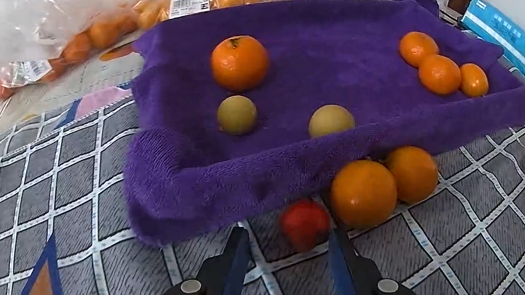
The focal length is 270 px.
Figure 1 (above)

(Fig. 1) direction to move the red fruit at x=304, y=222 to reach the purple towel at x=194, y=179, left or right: left
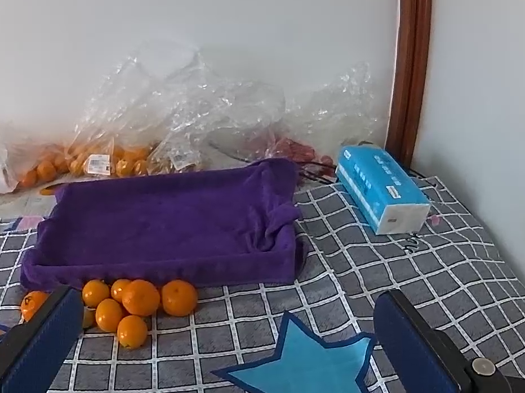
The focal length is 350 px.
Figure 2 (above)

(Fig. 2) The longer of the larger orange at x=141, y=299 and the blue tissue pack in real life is the blue tissue pack.
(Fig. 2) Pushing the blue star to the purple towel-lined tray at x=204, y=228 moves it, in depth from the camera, farther
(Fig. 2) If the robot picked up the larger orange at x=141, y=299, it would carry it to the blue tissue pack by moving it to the right in the frame.
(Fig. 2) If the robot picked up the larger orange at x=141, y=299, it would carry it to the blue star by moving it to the right in the frame.
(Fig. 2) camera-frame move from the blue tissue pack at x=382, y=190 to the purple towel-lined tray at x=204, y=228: 0.245 m to the left, 0.053 m down and 0.038 m forward
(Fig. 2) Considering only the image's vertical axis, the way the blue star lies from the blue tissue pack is down.
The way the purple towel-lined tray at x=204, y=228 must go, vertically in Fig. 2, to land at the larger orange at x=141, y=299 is down.
